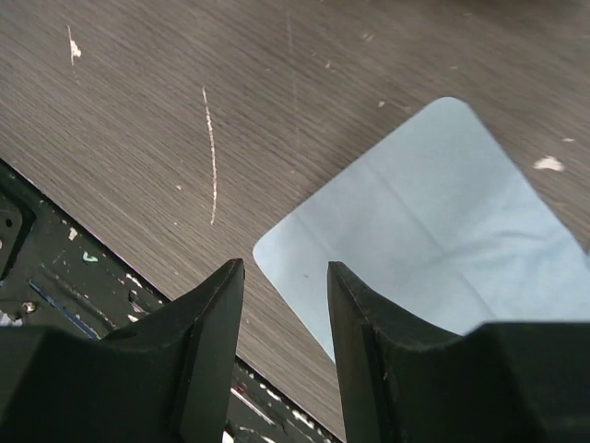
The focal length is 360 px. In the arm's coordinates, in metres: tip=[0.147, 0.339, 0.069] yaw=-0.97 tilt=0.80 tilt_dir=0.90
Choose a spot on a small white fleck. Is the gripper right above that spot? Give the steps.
Small white fleck: at (549, 161)
Where the gripper would land: (316, 245)
Offset right in the image ~ 0.111 m
Offset up in the image ~ 0.045 m
Image right, in the arm's axes = (cos(yaw), sin(yaw)) = (cos(-0.97), sin(-0.97)) = (0.565, -0.825)
Image up, in the arm's axes = (-sin(yaw), cos(yaw)) = (0.825, 0.565)
Move = offset right * image right + offset up * image up = 0.111 * (0.565, -0.825) + 0.045 * (0.825, 0.565) = (0.100, -0.066) m
Target = tip + move = (0.147, 0.339) + (0.100, -0.066) = (0.247, 0.273) m
Distance to move = sqrt(0.100**2 + (-0.066)**2) = 0.120 m
Lined up (within 0.02 m)? 0.120 >= 0.02, so no
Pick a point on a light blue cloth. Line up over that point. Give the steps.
Light blue cloth: at (435, 219)
Where the gripper would land: (316, 245)
Offset right in the image ~ 0.062 m
Offset up in the image ~ 0.017 m
Image right, in the arm's axes = (cos(yaw), sin(yaw)) = (cos(-0.97), sin(-0.97)) = (0.565, -0.825)
Image up, in the arm's axes = (-sin(yaw), cos(yaw)) = (0.825, 0.565)
Move = offset right * image right + offset up * image up = 0.062 * (0.565, -0.825) + 0.017 * (0.825, 0.565) = (0.049, -0.042) m
Target = tip + move = (0.147, 0.339) + (0.049, -0.042) = (0.196, 0.297) m
Distance to move = sqrt(0.049**2 + (-0.042)**2) = 0.065 m
Lined up before the move (within 0.02 m)? 0.065 >= 0.02, so no
